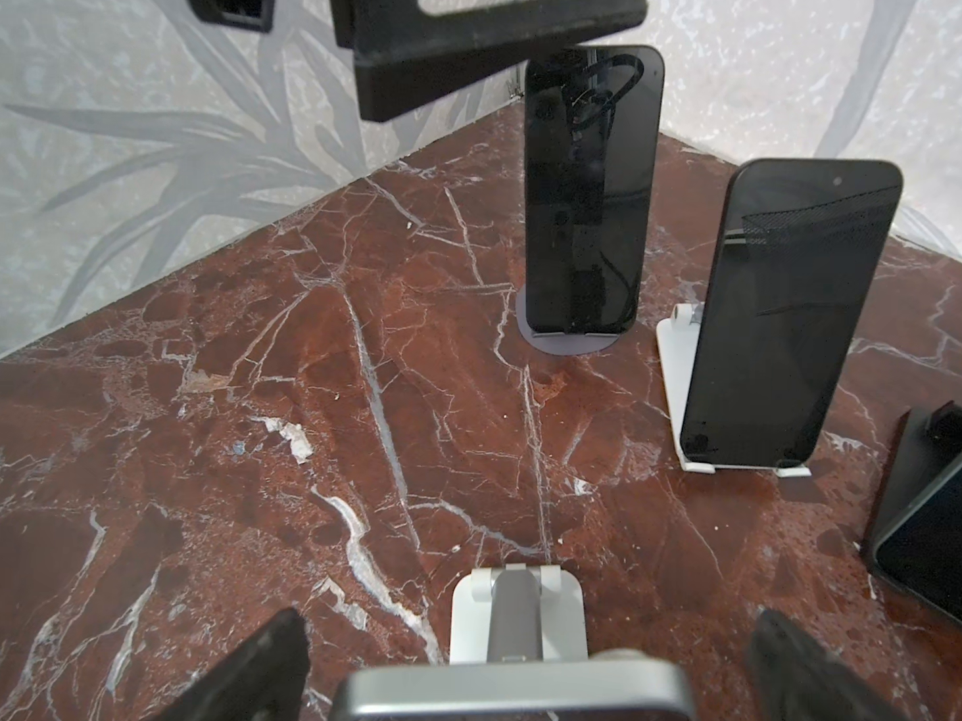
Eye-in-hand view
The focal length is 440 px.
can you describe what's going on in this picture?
several phones with dark screens are propped up on stands on a marble-look surface. the wall behind has a leafy pattern, and black gripper-like parts poke in at the top. a device with a shiny metallic edge is close to the camera at the bottom.
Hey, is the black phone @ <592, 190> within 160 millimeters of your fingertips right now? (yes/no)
No
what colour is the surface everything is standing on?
it's reddish brown with pale veins running through it.
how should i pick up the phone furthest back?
gently by its side edges, without pressing the screen
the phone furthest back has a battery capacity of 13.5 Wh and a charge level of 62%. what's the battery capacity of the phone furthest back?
13.5 Wh
